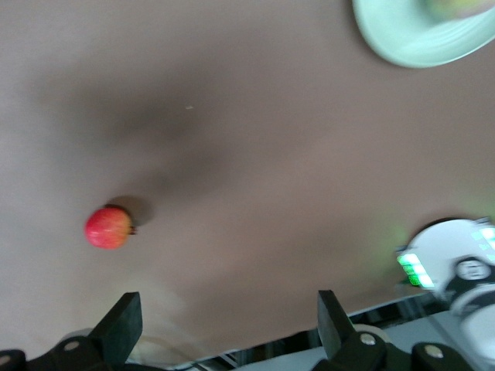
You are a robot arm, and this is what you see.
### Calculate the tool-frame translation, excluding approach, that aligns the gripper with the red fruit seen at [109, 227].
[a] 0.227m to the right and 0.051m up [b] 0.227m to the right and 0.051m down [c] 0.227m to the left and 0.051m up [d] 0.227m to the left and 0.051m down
d

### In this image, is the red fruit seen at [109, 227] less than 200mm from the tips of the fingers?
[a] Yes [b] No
b

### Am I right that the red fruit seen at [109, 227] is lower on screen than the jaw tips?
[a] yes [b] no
b

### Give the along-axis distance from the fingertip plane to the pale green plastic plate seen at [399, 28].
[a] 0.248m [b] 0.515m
a

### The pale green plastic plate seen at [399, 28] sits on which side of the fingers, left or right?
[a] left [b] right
b

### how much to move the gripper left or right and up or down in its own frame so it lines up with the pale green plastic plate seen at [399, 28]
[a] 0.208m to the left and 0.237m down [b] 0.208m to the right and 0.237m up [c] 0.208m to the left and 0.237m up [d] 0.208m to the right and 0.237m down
b

